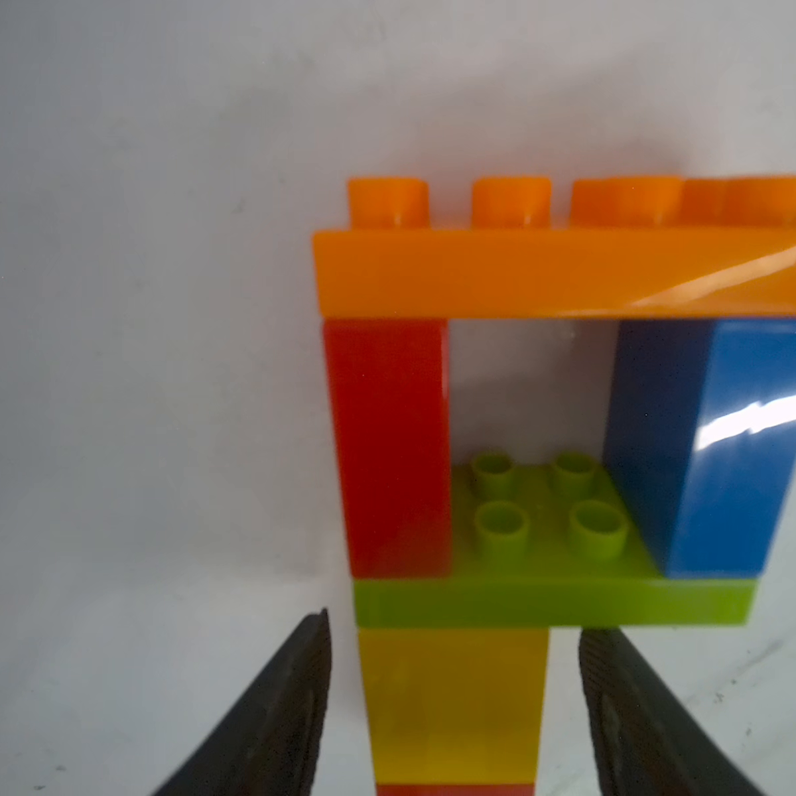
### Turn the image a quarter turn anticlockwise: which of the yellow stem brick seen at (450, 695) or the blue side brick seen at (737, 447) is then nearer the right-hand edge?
The yellow stem brick.

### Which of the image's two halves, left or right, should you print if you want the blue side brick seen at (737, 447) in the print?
Right.

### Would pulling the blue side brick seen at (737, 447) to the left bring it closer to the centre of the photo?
Yes.

